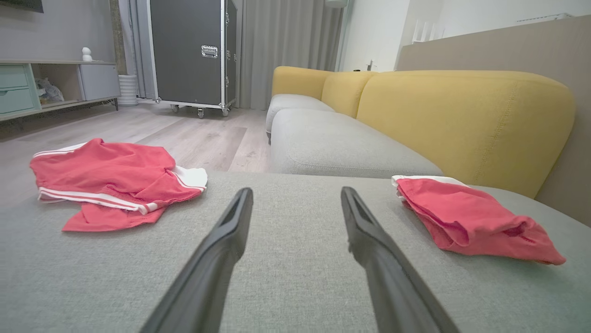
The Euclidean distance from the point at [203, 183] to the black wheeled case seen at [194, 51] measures 2.458 m.
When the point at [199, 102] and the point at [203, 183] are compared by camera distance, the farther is the point at [199, 102].
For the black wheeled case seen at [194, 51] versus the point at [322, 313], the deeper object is the black wheeled case seen at [194, 51].
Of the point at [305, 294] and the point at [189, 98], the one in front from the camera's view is the point at [305, 294].
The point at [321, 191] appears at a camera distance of 0.404 m.
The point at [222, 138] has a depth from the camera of 1.968 m.
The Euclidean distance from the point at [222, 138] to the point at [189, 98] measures 0.873 m.
